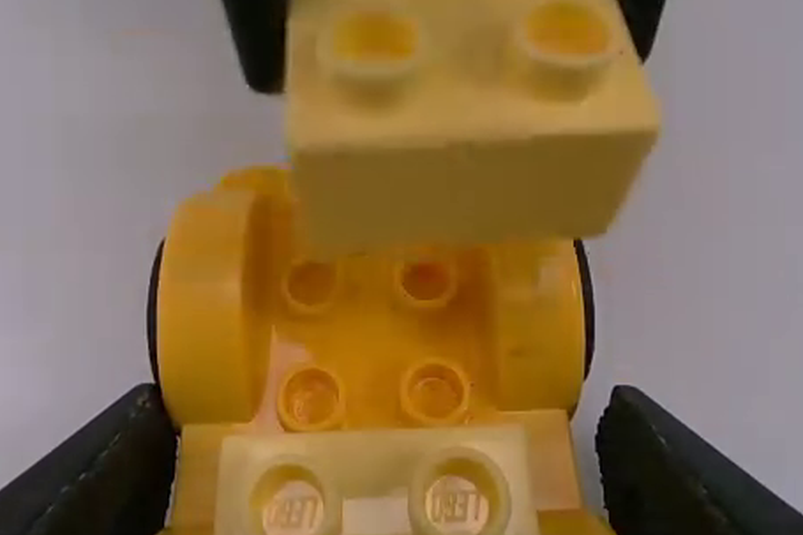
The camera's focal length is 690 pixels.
<question>camera to the pale yellow brick at (380, 505) distance pls
Tell me briefly.</question>
<answer>The camera is 7.0 centimetres from the pale yellow brick at (380, 505).</answer>
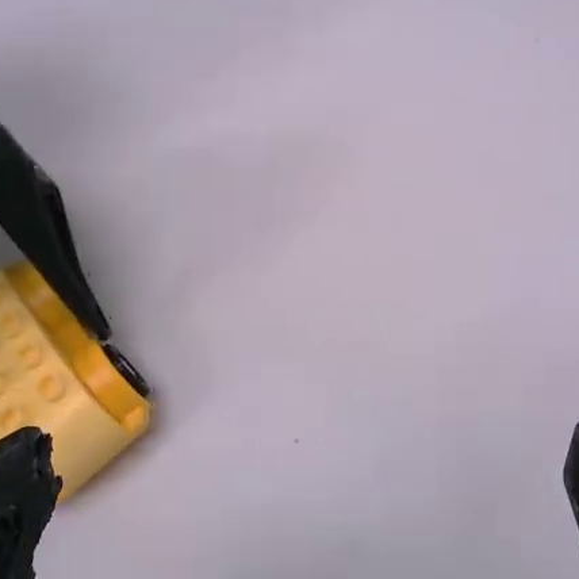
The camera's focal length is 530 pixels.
<question>camera to the car distance pls
Tell me briefly.</question>
<answer>The camera is 19.1 centimetres from the car.</answer>
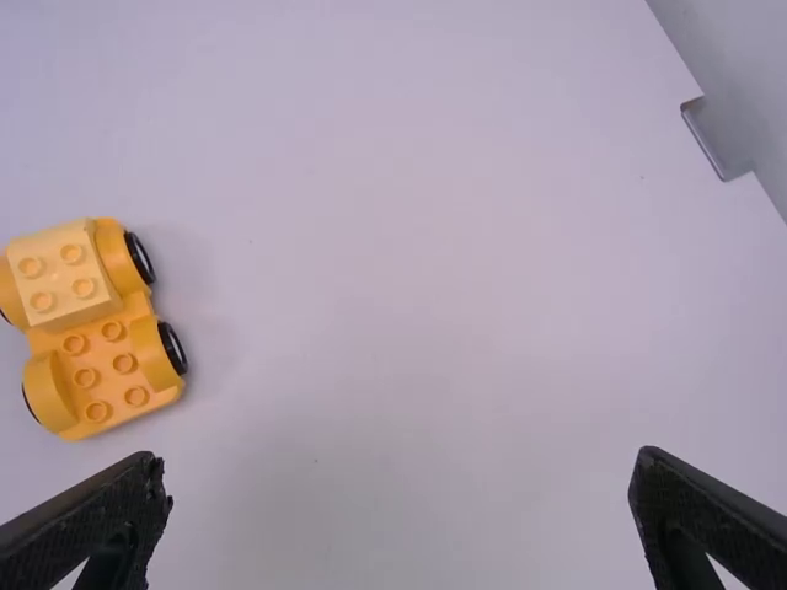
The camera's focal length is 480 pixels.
<question>camera to the lighter yellow block at (62, 274) distance pls
Tell me briefly.</question>
<answer>The camera is 19.9 centimetres from the lighter yellow block at (62, 274).</answer>
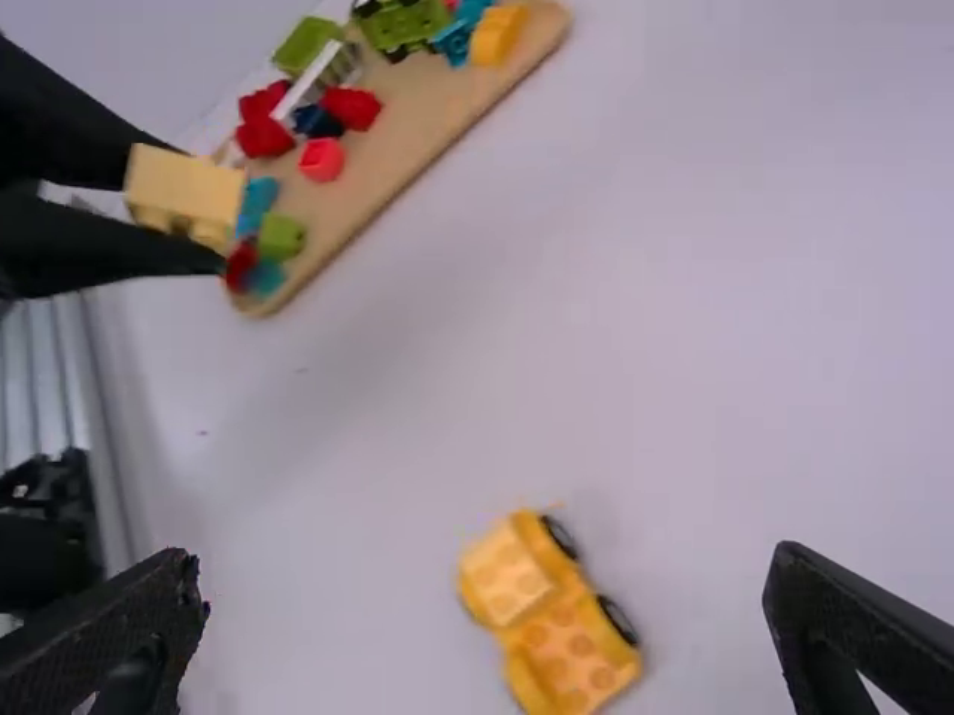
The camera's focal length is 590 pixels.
<question>camera to the taxi distance pls
Tell me briefly.</question>
<answer>The camera is 27.8 centimetres from the taxi.</answer>
